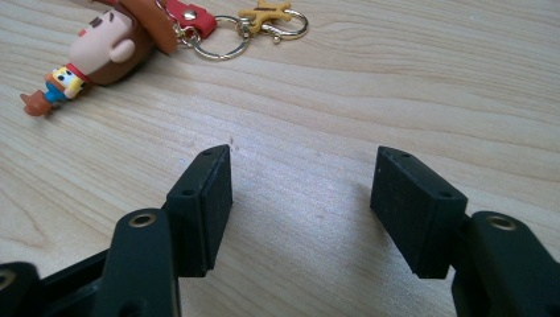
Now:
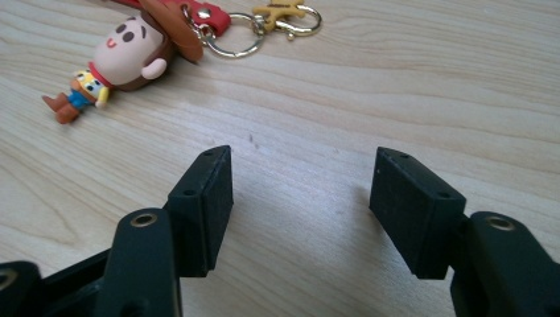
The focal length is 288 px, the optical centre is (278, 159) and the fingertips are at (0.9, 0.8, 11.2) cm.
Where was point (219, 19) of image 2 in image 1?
[205, 21]
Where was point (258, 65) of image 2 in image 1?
[242, 67]
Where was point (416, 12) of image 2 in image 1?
[403, 18]
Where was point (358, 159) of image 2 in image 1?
[340, 162]
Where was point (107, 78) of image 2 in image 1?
[79, 67]
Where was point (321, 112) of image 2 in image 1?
[304, 115]
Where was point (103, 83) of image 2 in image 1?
[75, 74]
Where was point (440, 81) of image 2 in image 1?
[425, 85]
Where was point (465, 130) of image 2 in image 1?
[449, 134]
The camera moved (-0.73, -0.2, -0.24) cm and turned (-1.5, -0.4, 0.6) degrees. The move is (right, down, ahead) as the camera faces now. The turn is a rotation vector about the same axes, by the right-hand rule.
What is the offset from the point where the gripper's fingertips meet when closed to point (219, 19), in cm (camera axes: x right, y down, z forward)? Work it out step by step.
In image 1: (205, 21)
Lens distortion: small, but there's too little parallax to triangulate reliably
Depth ≈ 15.0 cm
Right of the camera = (x - centre x) * depth / focal length = (219 - 278) * 15.0 / 288 = -3.1 cm
Down from the camera = (y - centre y) * depth / focal length = (19 - 159) * 15.0 / 288 = -7.3 cm
Offset = (right, down, depth) - fingertips = (-3.1, -7.3, 15.0) - (0.9, 0.8, 11.2) = (-4.0, -8.1, 3.8) cm
Would the fingertips close on that exact spot? no
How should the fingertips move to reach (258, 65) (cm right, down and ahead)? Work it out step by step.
In image 1: (242, 67)
Lens distortion: small
Corrected for the turn = (242, 67) rotated by (1.5, 0.4, -0.6) degrees = (243, 59)
Parallax in x = 243 - 258 = -15 px
Pixels from centre = 243 - 278 = -35 px
Depth = (focal length * move right - pixels from centre * move ahead) / parallax = (288 * (-0.73) - (-35) * (-0.24)) / (-15) = (-210.24 - 8.4) / (-15) = -218.64 / (-15) = 14.6 cm
Right of the camera = (x - centre x) * depth / focal length = (258 - 278) * 14.6 / 288 = -1.0 cm
Down from the camera = (y - centre y) * depth / focal length = (65 - 159) * 14.6 / 288 = -4.8 cm
Offset = (right, down, depth) - fingertips = (-1.0, -4.8, 14.6) - (0.9, 0.8, 11.2) = (-1.9, -5.6, 3.4) cm
Would the fingertips close on that exact spot? no
